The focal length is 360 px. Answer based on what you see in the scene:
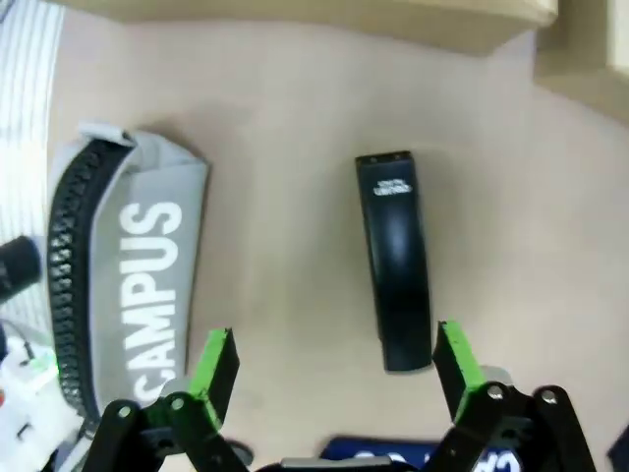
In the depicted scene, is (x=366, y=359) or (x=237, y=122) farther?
(x=366, y=359)

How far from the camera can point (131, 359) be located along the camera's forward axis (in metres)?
0.214

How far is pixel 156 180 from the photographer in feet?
0.592

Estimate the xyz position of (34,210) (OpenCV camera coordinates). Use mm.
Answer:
(-404, -48, 407)

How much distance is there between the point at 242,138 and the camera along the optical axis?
20.6cm

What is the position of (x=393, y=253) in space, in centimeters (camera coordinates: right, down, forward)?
(3.8, 0.4, 17.0)

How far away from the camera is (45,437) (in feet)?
1.229

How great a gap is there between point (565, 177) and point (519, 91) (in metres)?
0.062

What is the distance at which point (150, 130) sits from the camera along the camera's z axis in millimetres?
210

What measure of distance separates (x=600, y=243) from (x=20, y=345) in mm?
785

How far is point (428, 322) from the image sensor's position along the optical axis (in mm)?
175

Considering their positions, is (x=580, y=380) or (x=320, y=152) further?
(x=580, y=380)

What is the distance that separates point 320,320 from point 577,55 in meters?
0.220

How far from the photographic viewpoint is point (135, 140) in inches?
6.38

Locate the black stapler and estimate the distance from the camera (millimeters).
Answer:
(397, 262), 170 millimeters

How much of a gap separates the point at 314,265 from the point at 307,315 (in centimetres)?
3.6

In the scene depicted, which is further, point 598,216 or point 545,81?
point 598,216

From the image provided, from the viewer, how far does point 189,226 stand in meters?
0.208
